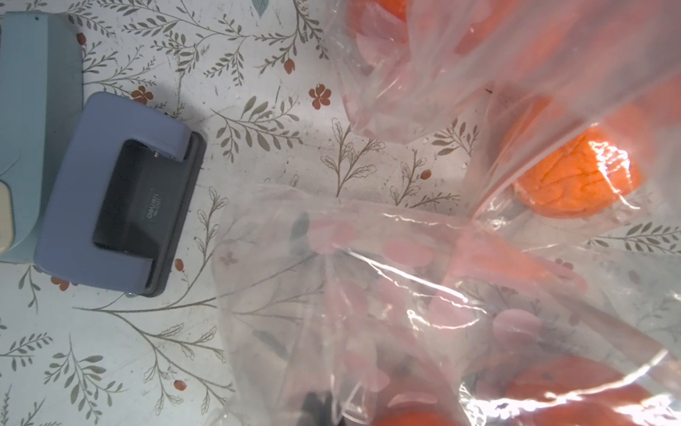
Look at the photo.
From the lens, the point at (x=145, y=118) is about 18cm away.
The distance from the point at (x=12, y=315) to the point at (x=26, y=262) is 5cm.
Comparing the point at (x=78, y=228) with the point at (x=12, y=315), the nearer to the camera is the point at (x=78, y=228).
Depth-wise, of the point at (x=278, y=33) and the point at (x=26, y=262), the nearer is the point at (x=26, y=262).
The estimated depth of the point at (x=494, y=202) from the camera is 21cm.
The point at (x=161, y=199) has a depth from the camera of 20cm.
